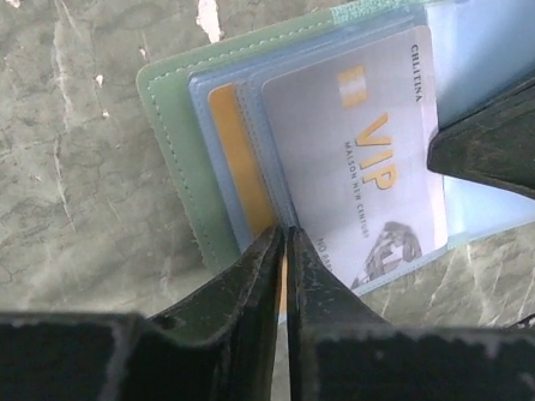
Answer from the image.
Prompt: Can you estimate how wide the white credit card actually is?
Response: About 4.9cm

